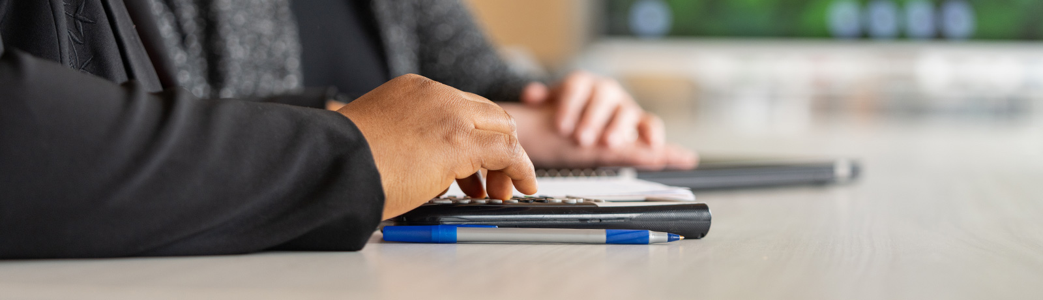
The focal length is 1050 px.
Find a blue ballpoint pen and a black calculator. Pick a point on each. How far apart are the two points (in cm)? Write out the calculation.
Blue ballpoint pen: at (521, 235), depth: about 48.7 cm
Black calculator: at (563, 214), depth: about 49.9 cm
Difference across the image: about 2.2 cm
Depth difference = 49.9 - 48.7 = 1.2 cm
Straight-line distance = sqrt(difference across the image^2 + depth difference^2) = sqrt(2.2^2 + 1.2^2) = 2.5 cm
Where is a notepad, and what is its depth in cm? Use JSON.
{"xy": [604, 188], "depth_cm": 63.0}
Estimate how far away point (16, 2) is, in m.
0.501
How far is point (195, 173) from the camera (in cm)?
42.1
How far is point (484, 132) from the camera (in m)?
0.483
